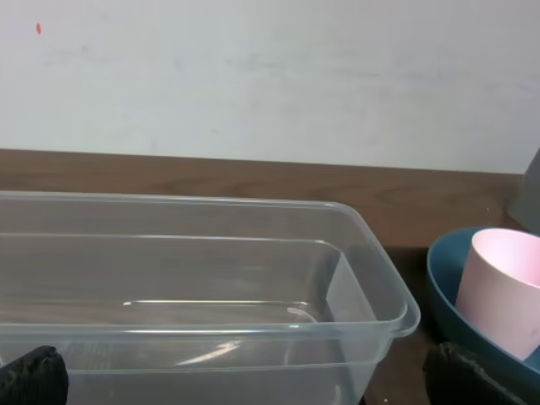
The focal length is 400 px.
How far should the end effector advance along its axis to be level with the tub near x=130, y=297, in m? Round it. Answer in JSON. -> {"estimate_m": 0.20}
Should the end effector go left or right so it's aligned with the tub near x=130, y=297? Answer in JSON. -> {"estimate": "left"}
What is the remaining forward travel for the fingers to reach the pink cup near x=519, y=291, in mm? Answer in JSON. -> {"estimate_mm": 144}
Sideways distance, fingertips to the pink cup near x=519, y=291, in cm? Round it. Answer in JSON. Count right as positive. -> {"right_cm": 18}
